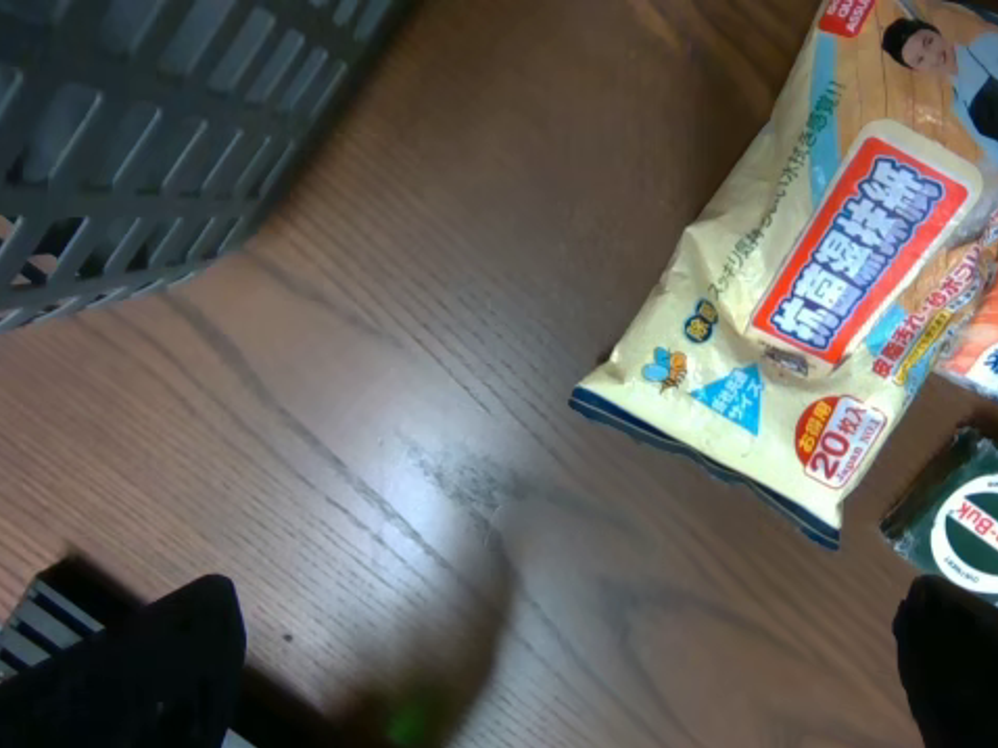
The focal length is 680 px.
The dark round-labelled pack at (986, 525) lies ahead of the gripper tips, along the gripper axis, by 16 cm.
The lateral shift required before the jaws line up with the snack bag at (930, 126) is 13 cm to the right.
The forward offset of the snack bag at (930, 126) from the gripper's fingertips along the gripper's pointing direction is 18 cm.
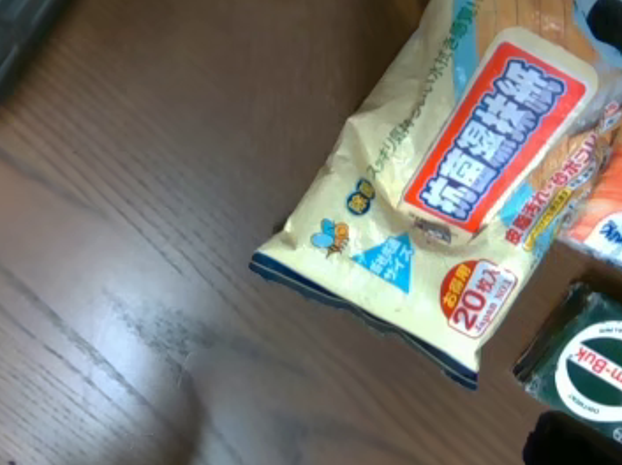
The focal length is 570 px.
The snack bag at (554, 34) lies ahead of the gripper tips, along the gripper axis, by 18 cm.
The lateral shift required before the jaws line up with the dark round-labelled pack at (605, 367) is 18 cm to the right.
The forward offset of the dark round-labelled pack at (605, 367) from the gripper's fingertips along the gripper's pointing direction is 16 cm.
